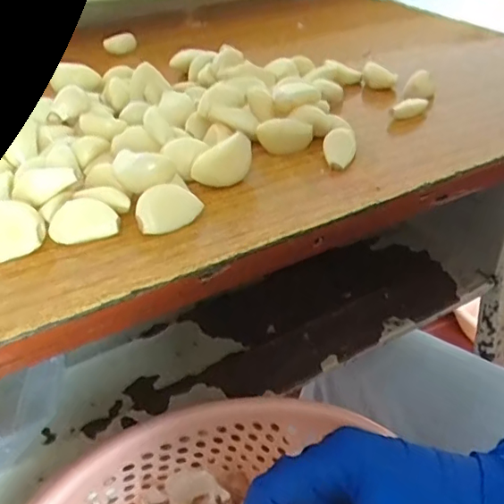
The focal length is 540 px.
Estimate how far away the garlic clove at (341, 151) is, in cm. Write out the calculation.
Opposite edges: (339, 127), (339, 170)
Real span: about 2.1 cm
Span in pixels = 170 - 127 = 43 px
Depth = focal length * real span / span in pixels = 540 * 2.1 / 43 = 26.4 cm
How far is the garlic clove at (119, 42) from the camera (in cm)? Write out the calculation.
Opposite edges: (104, 49), (136, 39)
Real span: about 2.5 cm
Span in pixels = sqrt((136 - 104)^2 + (49 - 39)^2) = 34 px
Depth = focal length * real span / span in pixels = 540 * 2.5 / 34 = 39.7 cm
